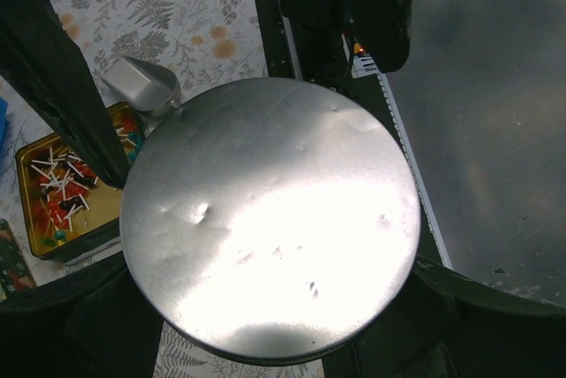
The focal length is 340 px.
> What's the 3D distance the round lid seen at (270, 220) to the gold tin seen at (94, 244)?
approximately 0.411m
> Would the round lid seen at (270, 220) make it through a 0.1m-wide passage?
yes
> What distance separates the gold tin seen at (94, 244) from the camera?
approximately 0.426m
